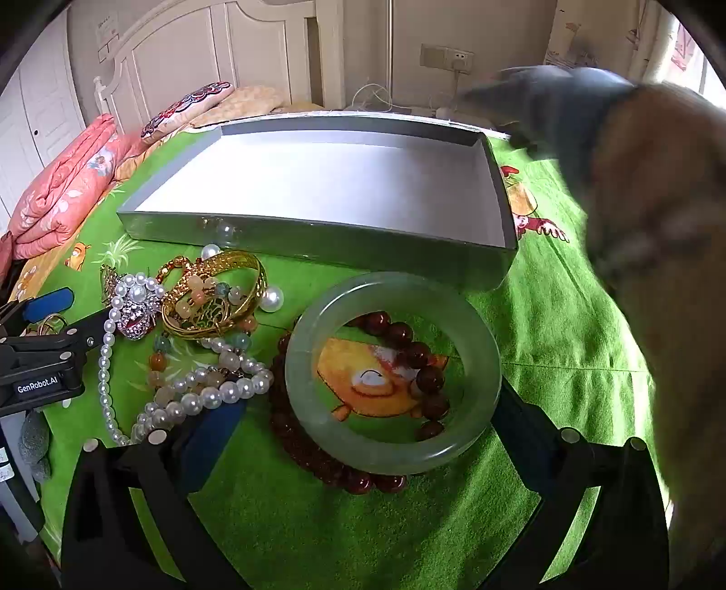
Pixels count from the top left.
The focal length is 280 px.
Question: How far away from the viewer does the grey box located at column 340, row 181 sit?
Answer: approximately 0.205 m

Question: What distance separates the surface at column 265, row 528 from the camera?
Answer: approximately 0.077 m

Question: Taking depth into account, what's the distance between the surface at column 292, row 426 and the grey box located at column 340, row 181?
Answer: approximately 0.178 m

